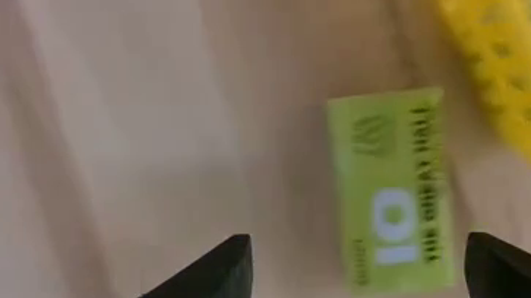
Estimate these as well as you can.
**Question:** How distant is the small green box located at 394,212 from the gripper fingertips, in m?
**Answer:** 0.018 meters.

